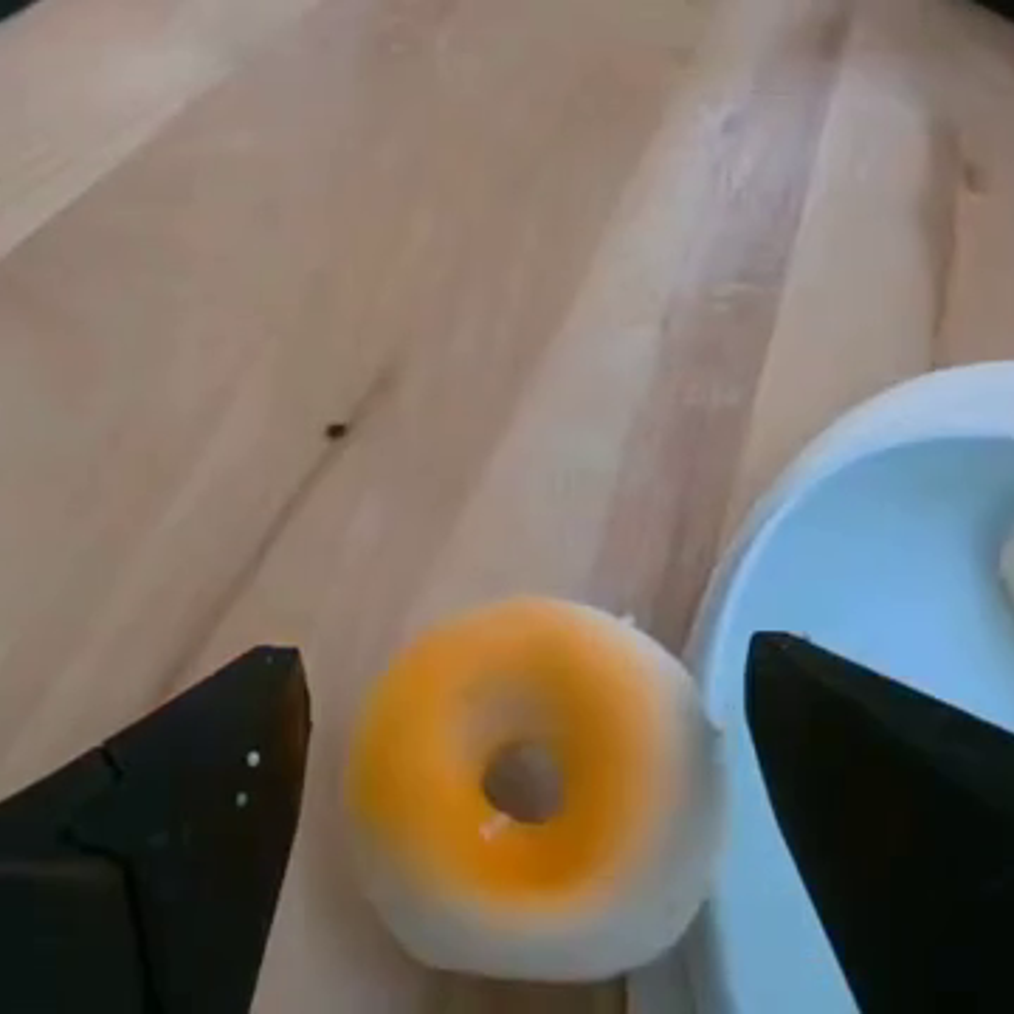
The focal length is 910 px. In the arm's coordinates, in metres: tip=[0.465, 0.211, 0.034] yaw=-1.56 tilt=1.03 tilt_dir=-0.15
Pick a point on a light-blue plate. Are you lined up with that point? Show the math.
Light-blue plate: at (809, 564)
Going straight down, the gripper lands at: (529, 666)
Error right in the picture: about 0.055 m
Error up in the picture: about 0.032 m
Picture right, in the arm's axes = (cos(yaw), sin(yaw)) = (cos(-1.56), sin(-1.56)) = (0.011, -1.000)
Picture up, in the arm's axes = (-sin(yaw), cos(yaw)) = (1.000, 0.011)
Move = error right * picture right + error up * picture up = 0.055 * (0.011, -1.000) + 0.032 * (1.000, 0.011) = (0.033, -0.055) m
Target = tip + move = (0.465, 0.211) + (0.033, -0.055) = (0.498, 0.156) m
Length of the move = sqrt(0.033^2 + (-0.055)^2) = 0.064 m
Lined up (within 0.02 m)? 0.064 >= 0.02, so no
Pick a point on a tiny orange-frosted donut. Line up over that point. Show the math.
Tiny orange-frosted donut: at (522, 784)
Going straight down, the gripper lands at: (529, 666)
Error right in the picture: about 0.001 m
Error up in the picture: about -0.012 m
Picture right, in the arm's axes = (cos(yaw), sin(yaw)) = (cos(-1.56), sin(-1.56)) = (0.011, -1.000)
Picture up, in the arm's axes = (-sin(yaw), cos(yaw)) = (1.000, 0.011)
Move = error right * picture right + error up * picture up = 0.001 * (0.011, -1.000) + (-0.012) * (1.000, 0.011) = (-0.012, -0.001) m
Target = tip + move = (0.465, 0.211) + (-0.012, -0.001) = (0.453, 0.210) m
Length of the move = sqrt((-0.012)^2 + (-0.001)^2) = 0.012 m
Lined up to begin with (within 0.02 m)? 0.012 < 0.02, so yes
